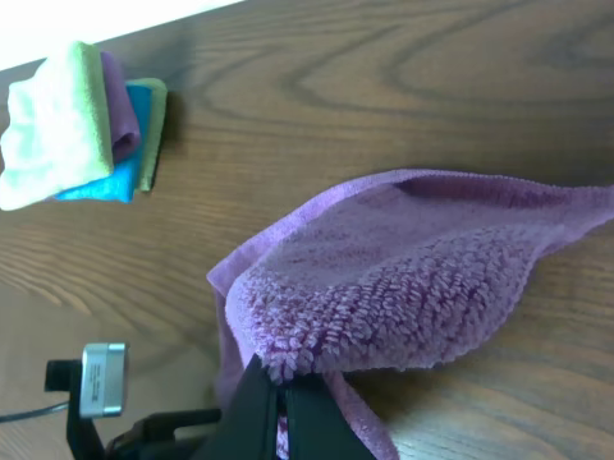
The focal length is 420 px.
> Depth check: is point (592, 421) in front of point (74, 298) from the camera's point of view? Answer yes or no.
Yes.
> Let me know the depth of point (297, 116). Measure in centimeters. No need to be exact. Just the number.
36
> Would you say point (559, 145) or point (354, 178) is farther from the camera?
point (354, 178)
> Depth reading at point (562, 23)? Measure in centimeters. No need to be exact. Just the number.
28
